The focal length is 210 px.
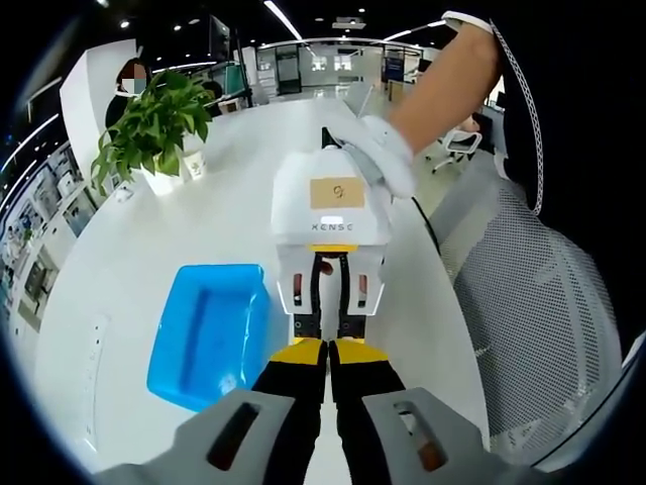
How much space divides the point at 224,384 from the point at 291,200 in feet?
0.696

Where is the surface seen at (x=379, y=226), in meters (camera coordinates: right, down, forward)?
(0.025, -0.008, 0.099)

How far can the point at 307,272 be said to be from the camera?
166 mm

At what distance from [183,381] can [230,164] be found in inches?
22.22

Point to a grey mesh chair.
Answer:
[535,304]

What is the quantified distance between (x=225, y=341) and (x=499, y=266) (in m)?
0.355

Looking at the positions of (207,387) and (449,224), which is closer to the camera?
(207,387)

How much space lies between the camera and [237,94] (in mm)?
1226

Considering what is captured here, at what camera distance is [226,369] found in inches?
7.43

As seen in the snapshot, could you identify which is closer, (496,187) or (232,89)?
(496,187)

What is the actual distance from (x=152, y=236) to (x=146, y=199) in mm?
251

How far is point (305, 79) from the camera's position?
4.520 m

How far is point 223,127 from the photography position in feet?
3.107

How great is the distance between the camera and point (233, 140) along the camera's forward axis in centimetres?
72.2

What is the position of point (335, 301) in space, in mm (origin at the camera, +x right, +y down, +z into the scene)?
(11, 70, 251)

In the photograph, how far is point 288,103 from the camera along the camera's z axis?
1257 millimetres

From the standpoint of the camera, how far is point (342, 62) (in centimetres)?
406.7

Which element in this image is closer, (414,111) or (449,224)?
(414,111)
